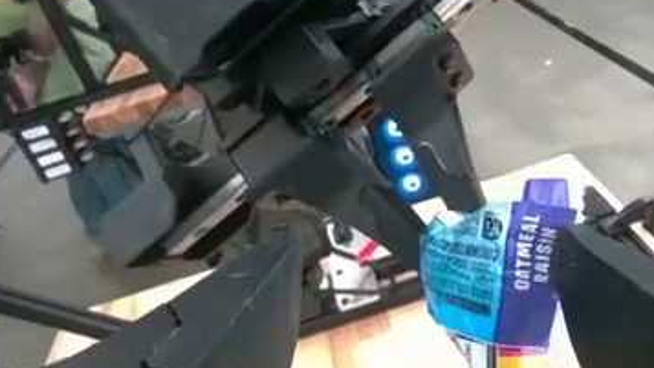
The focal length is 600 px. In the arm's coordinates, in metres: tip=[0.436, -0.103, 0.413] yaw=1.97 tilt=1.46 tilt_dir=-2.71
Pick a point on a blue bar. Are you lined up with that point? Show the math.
Blue bar: pixel (499, 270)
Spot straight below the gripper: (471, 350)
Gap right in the picture ≈ 0.009 m
Gap up in the picture ≈ 0.006 m
Picture right, in the arm's axes = (cos(yaw), sin(yaw)) = (cos(1.97), sin(1.97)) = (-0.389, 0.921)
Picture up, in the arm's axes = (-sin(yaw), cos(yaw)) = (-0.921, -0.389)
Move = gap right × picture right + gap up × picture up = 0.009 × (-0.389, 0.921) + 0.006 × (-0.921, -0.389) = (-0.009, 0.006) m
New position = tip + move = (0.436, -0.103) + (-0.009, 0.006) = (0.427, -0.097) m
Length of the move = √((-0.009)² + 0.006²) = 0.011 m
Lined up (within 0.02 m)? 0.011 < 0.02, so yes
